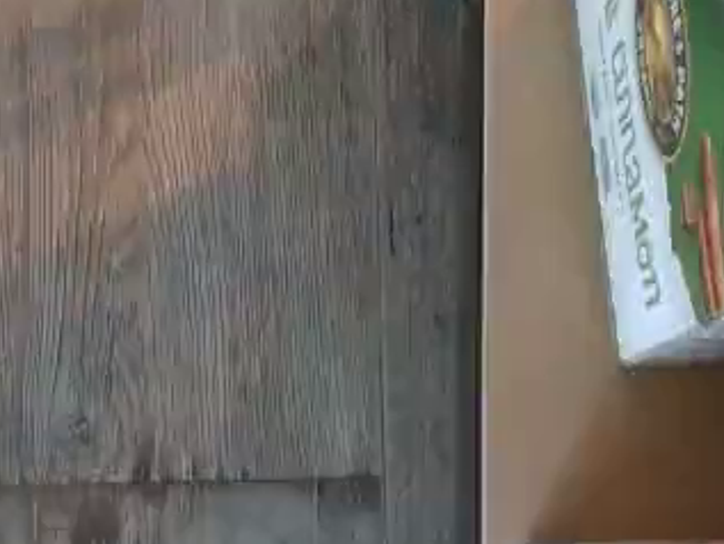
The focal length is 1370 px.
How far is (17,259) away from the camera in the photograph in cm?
46.8

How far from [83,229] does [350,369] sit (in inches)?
4.03

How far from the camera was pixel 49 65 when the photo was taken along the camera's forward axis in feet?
1.584

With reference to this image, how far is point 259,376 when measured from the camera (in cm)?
46.1

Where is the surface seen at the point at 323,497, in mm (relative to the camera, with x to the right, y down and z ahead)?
(-13, 75, 453)

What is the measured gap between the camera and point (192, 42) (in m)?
0.485

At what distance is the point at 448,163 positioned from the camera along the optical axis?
0.477 meters

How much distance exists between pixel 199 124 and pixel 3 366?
106 mm

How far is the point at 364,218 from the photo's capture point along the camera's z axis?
47.2cm

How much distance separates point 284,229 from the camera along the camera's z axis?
1.546 ft

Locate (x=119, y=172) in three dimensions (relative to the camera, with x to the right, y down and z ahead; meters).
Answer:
(-0.083, -0.034, 0.475)

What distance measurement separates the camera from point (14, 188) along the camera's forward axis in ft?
1.554

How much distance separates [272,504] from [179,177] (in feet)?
0.380

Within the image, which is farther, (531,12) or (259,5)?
(259,5)

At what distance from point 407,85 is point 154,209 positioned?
0.097 m

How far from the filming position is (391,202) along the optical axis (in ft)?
1.553

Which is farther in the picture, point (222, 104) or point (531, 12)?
point (222, 104)

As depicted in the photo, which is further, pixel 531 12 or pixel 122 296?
pixel 122 296

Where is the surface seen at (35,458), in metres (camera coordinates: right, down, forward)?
(-0.108, 0.062, 0.455)
